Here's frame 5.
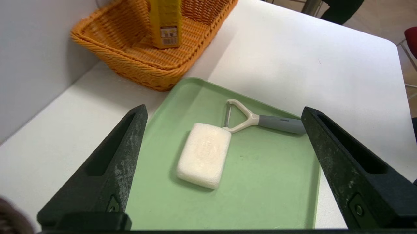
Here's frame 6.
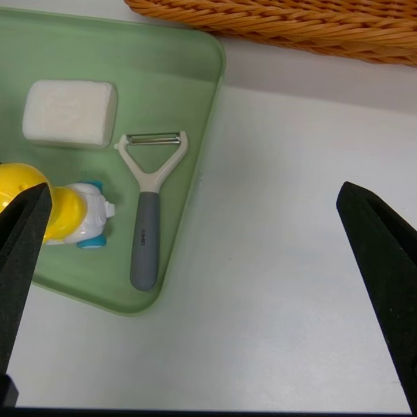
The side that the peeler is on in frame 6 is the left.
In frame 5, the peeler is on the right.
